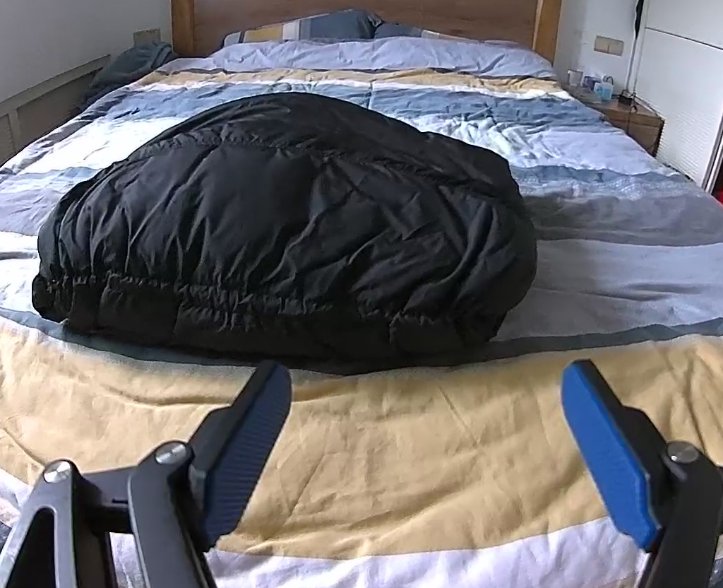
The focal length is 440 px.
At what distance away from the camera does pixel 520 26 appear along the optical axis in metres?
1.62

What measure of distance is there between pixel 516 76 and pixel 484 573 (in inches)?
63.38

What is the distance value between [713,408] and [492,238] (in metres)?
0.29

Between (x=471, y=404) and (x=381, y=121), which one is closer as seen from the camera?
(x=471, y=404)

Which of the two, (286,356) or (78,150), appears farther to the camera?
(78,150)

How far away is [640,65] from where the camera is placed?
1644mm

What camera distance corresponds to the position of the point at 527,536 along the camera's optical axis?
255 mm

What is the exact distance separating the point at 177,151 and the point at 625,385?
513 mm

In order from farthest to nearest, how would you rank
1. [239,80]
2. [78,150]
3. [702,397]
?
[239,80], [78,150], [702,397]

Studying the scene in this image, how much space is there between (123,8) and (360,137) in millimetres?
2111

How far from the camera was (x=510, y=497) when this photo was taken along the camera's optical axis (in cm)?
28.5

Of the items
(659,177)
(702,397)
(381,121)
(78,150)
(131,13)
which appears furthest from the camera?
(131,13)

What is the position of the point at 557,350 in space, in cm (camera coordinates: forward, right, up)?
(39.4, 18.9, -5.9)

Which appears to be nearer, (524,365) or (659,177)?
(524,365)

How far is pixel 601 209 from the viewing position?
597mm

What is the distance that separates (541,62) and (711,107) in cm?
74.2

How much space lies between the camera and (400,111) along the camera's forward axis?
102.5 centimetres

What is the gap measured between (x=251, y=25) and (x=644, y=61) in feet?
6.38

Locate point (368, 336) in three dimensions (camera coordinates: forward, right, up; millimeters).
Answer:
(362, 5, -36)

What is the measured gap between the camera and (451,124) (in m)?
0.94

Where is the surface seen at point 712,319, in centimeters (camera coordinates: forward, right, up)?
(40.0, 41.8, -4.4)

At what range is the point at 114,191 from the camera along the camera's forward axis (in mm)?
396

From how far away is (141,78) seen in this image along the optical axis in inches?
60.32
